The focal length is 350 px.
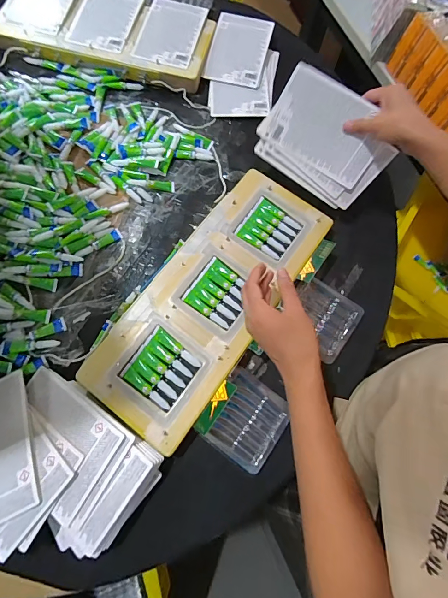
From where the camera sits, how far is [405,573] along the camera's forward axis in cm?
23.7

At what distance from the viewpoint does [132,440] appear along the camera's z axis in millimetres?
462

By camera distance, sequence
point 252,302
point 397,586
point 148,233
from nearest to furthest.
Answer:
point 397,586, point 252,302, point 148,233

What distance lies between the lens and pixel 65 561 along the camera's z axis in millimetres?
463

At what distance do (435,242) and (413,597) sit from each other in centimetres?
96.6

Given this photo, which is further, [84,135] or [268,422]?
[84,135]

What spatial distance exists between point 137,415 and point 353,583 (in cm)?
28.5

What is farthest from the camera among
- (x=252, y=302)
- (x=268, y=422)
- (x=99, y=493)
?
(x=268, y=422)

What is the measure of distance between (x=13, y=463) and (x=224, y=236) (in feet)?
1.337

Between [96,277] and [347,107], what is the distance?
1.525 feet

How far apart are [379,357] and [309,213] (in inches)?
10.79

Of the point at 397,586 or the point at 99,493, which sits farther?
the point at 99,493

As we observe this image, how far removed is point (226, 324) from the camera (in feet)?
1.699

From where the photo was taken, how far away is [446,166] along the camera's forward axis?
0.413 meters

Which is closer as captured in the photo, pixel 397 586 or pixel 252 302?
pixel 397 586

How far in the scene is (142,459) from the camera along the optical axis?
0.456m

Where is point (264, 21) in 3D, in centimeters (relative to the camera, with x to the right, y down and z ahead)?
(8.4, -57.8, 64.9)

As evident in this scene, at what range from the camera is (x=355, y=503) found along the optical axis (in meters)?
0.346

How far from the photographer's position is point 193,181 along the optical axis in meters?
0.603

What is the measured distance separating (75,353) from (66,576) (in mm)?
261

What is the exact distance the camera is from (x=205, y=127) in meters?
0.627

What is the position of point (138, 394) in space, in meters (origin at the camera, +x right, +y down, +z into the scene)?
(-0.117, 0.122, 0.485)

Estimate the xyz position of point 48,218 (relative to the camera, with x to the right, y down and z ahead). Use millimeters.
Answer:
(-283, -134, 537)
